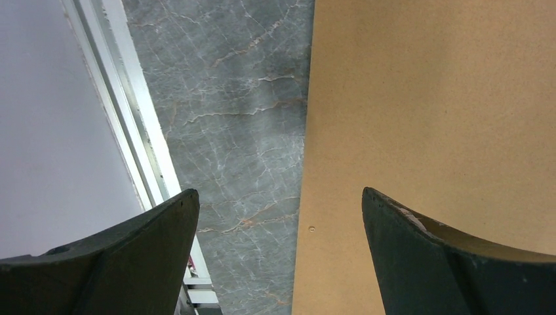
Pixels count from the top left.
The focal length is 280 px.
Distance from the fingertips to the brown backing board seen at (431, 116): 12.3 cm.
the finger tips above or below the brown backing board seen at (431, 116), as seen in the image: Below.
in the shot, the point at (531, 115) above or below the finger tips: Above.
